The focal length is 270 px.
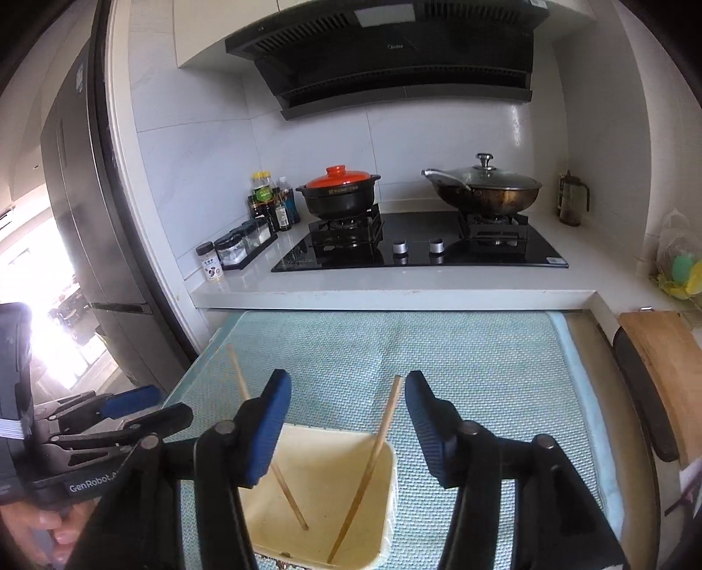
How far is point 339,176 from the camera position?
0.697 m

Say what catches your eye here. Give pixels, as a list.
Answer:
- fridge (88, 219)
- wooden board (667, 364)

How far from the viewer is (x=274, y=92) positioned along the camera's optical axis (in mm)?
694

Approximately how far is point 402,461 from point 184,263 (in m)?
0.730

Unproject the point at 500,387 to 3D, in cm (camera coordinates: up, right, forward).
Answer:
(-12.8, 23.6, 35.0)

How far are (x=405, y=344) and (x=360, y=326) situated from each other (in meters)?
0.102

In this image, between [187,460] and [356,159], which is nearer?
[187,460]

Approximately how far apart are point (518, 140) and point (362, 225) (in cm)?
69.3

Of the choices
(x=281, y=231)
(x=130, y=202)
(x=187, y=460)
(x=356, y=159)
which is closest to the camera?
(x=187, y=460)

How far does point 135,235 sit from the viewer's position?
535mm

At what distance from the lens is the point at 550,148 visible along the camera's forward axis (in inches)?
26.08

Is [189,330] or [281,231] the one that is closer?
[189,330]

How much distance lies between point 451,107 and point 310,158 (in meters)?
0.578

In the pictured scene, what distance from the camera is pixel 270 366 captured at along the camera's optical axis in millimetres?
485

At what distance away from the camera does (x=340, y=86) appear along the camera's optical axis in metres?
0.685

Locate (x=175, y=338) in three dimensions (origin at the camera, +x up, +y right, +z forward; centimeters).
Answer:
(-11.5, -56.2, 75.0)

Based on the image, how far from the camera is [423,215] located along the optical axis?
2.886 ft

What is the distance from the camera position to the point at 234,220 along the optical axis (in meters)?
0.883
